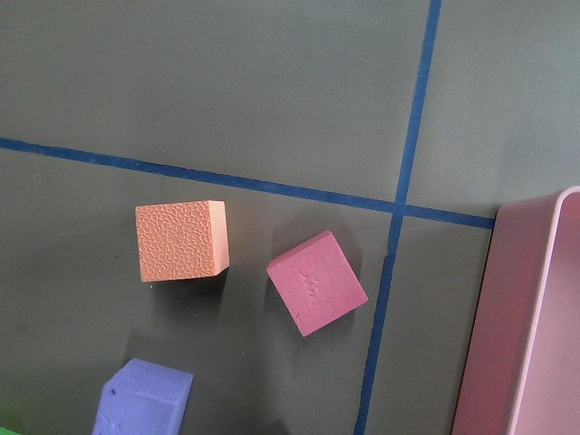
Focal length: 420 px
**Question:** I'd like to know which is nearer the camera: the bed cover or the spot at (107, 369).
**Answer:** I can't see the bed cover here.

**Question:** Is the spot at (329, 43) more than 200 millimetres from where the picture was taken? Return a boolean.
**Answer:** true

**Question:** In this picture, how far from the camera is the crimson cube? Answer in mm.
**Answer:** Maybe 330 millimetres.

